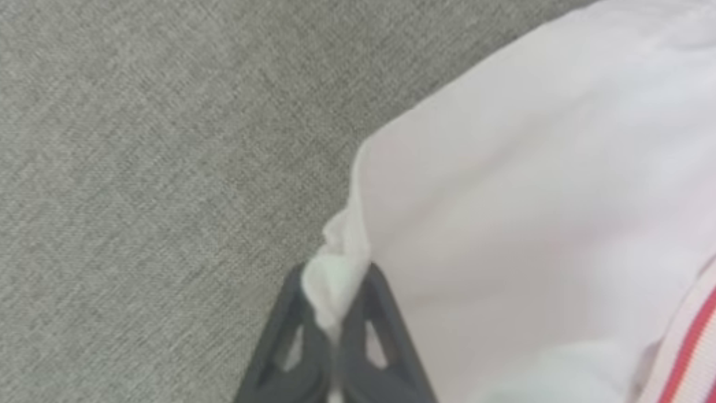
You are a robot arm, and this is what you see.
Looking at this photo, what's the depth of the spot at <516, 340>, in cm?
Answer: Maybe 15.9 centimeters.
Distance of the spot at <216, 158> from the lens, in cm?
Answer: Estimated at 17.6 centimeters.
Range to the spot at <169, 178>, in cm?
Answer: It's 17.8 centimeters away.
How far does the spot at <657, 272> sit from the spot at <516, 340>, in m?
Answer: 0.037 meters or so.
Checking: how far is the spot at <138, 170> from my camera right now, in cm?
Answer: That's 17.9 centimeters.
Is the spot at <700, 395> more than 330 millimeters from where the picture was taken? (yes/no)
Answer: no
